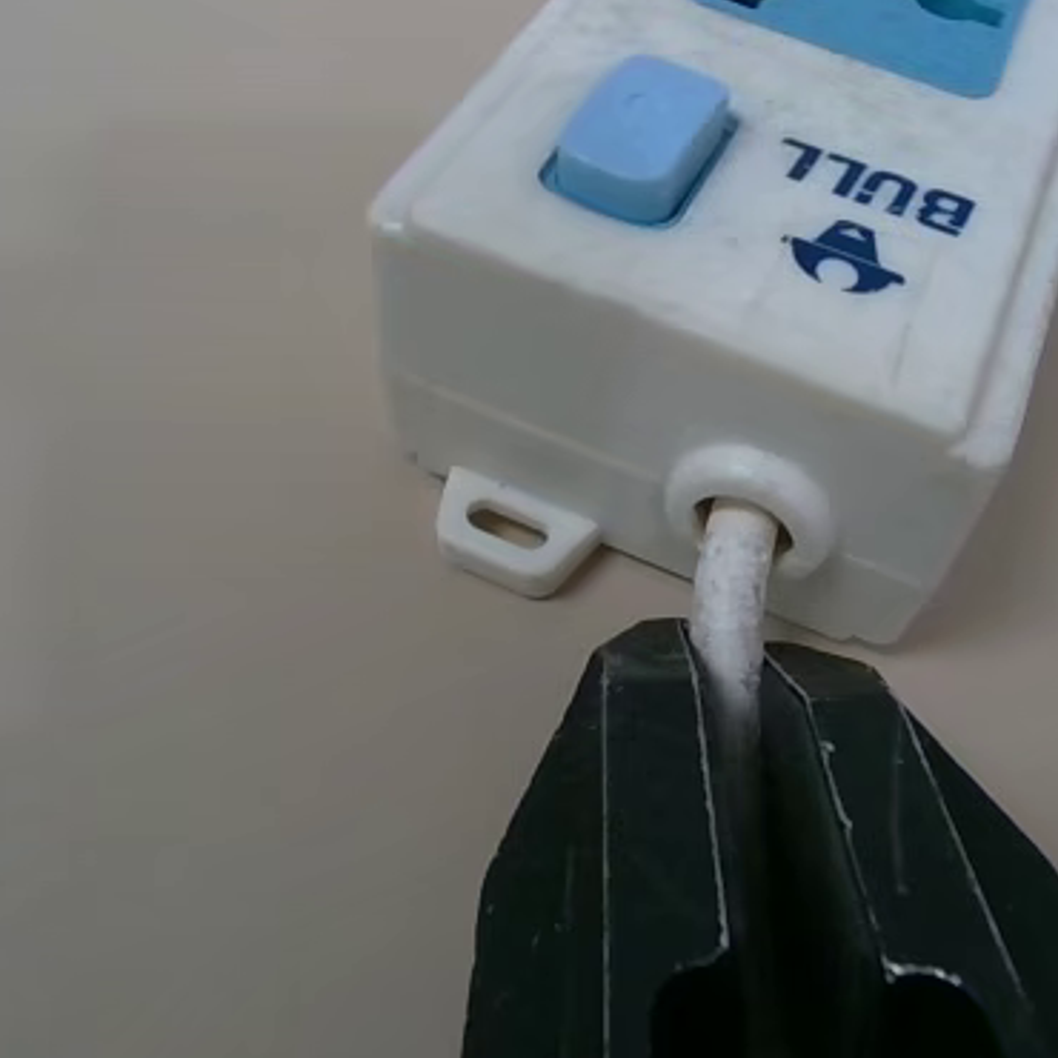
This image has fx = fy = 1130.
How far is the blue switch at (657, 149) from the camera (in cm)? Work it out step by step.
Real span ≈ 1.3 cm
Endpoints: (584, 100), (703, 180)
Span in the image = √((703 - 584)² + (180 - 100)²) = 143 px
Distance = focal length × real span / span in the image = 1130 × 1.3 / 143 = 10.3 cm
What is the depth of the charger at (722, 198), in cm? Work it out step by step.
Real span ≈ 5.8 cm
Endpoints: (448, 122), (1054, 290)
Span in the image = √((1054 - 448)² + (290 - 122)²) = 629 px
Distance = focal length × real span / span in the image = 1130 × 5.8 / 629 = 10.4 cm
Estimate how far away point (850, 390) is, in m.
0.092
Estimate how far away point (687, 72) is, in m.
0.106
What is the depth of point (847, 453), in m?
0.096
